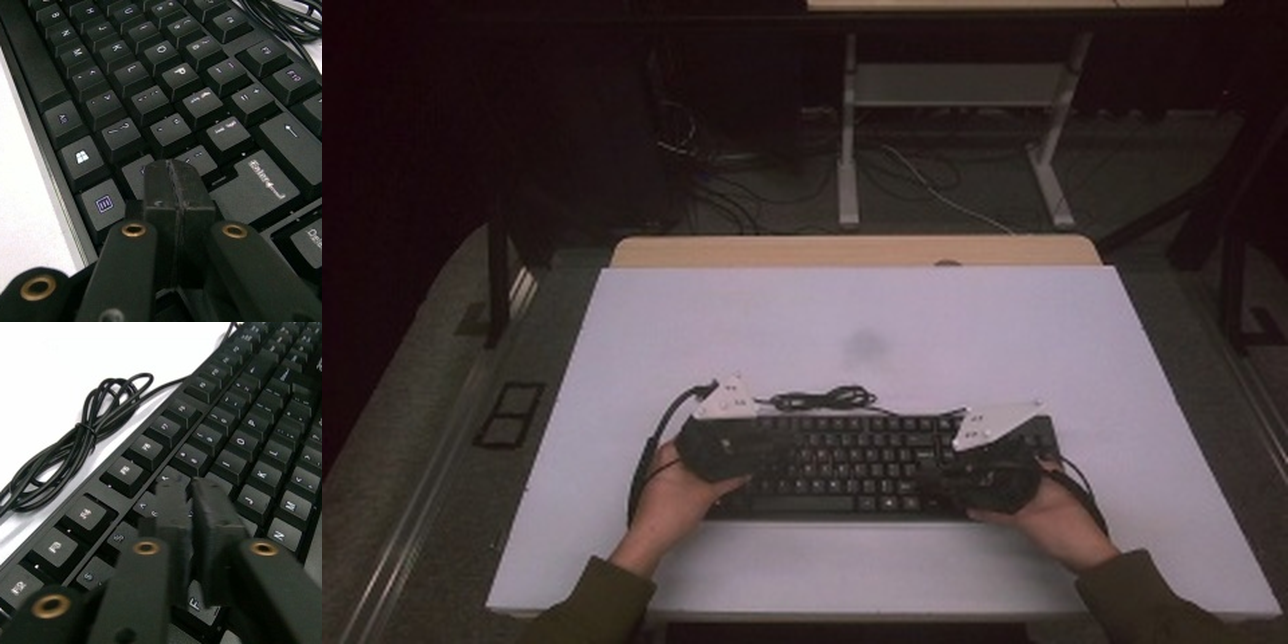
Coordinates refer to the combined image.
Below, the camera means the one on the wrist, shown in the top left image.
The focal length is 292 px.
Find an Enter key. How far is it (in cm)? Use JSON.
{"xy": [257, 184], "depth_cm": 10.8}
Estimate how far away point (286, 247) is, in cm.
9.9
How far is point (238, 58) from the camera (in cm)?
14.2
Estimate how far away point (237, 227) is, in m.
0.07
